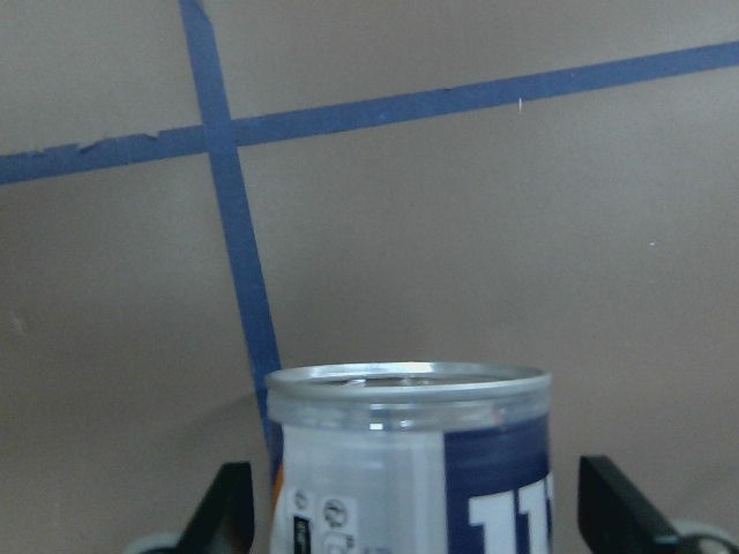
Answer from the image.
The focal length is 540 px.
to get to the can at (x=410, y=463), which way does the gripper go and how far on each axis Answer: 0.002 m to the left / 0.012 m up / 0.021 m back
